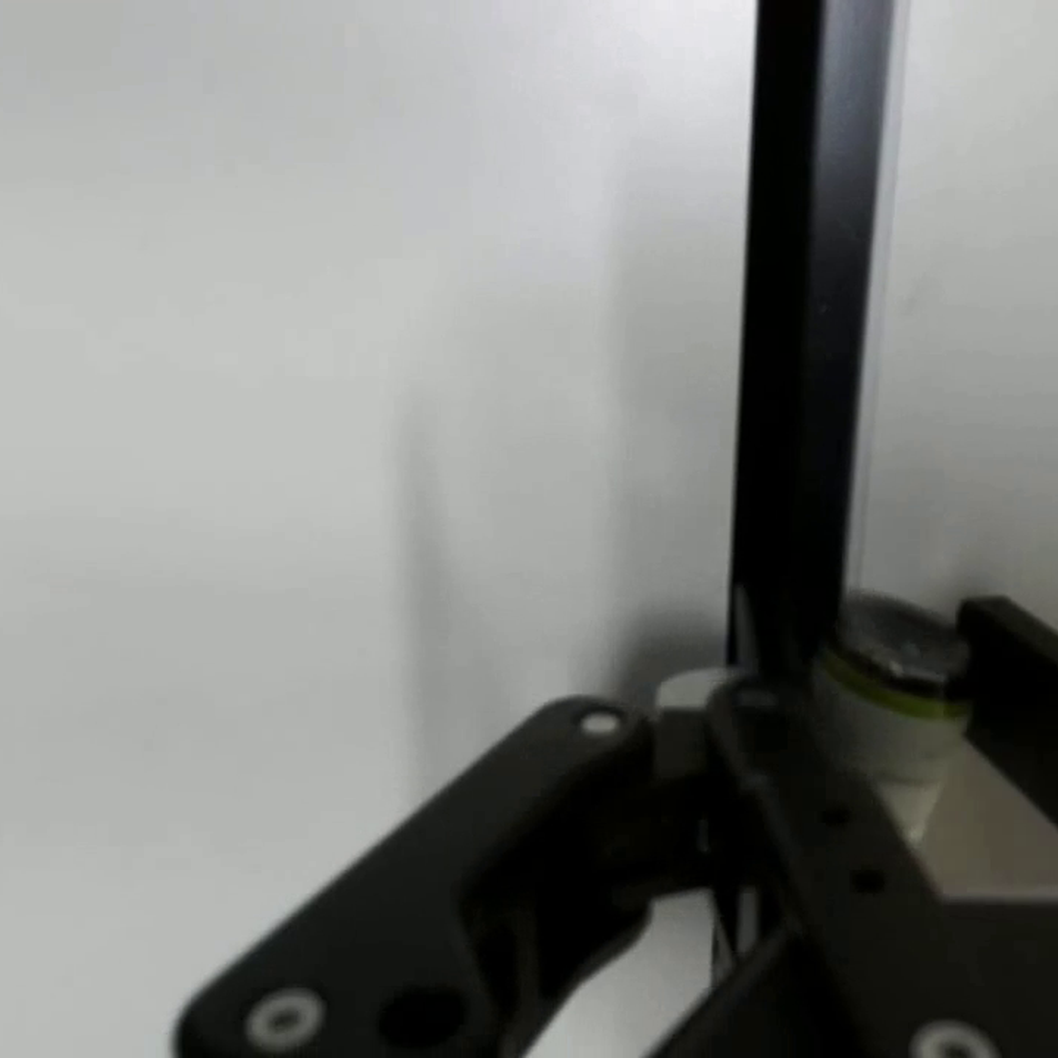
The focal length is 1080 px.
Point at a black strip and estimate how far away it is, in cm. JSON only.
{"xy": [801, 366], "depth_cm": 15.4}
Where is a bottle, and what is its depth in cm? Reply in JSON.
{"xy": [908, 744], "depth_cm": 14.8}
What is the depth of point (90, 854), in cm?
20.8
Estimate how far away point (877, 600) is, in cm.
16.2
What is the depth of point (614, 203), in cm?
15.7
